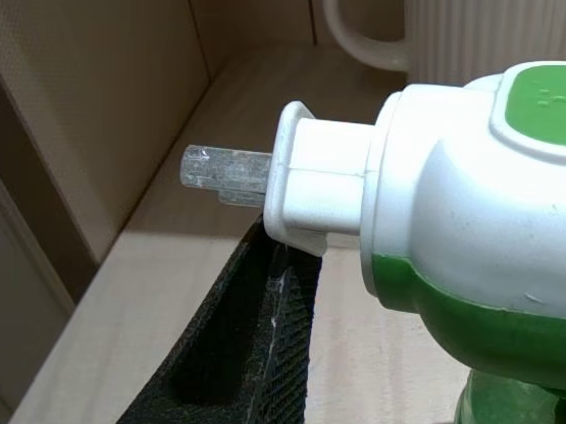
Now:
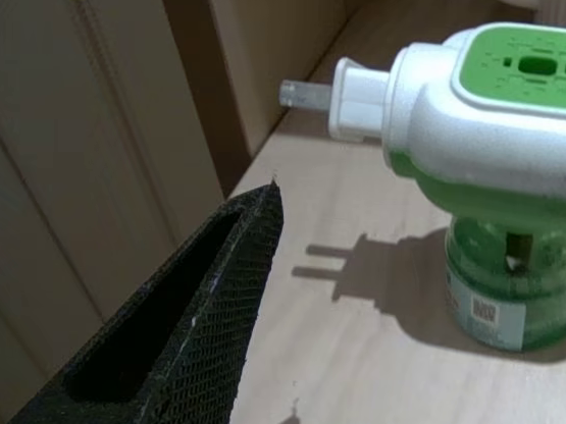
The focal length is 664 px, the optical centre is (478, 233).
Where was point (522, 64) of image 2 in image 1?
moved
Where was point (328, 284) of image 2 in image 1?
hidden
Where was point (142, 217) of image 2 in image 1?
[15, 273]
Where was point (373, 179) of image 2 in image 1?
hidden
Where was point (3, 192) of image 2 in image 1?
out of view
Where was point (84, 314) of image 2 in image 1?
out of view
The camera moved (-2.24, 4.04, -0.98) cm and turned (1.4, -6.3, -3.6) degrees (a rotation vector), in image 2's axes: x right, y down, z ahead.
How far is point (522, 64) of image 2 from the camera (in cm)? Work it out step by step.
In image 1: it moved, so can't triangulate
Depth: about 16.3 cm
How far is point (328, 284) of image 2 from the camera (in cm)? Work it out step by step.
In image 1: hidden, so can't triangulate
Depth: about 21.7 cm
